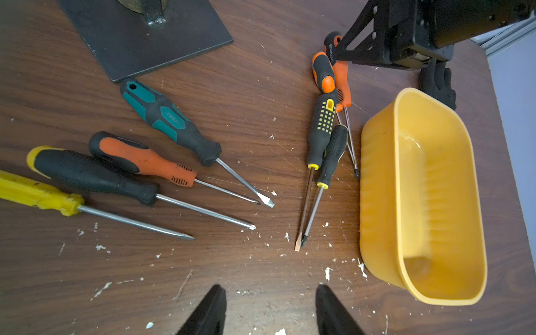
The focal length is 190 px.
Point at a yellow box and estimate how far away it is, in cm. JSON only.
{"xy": [423, 249], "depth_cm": 29.9}
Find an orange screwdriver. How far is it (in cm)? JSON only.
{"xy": [125, 152], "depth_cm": 15.6}
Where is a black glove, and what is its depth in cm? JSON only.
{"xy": [434, 76], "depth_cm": 36.9}
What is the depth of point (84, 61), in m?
0.178
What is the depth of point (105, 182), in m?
0.151
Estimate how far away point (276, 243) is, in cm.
21.7
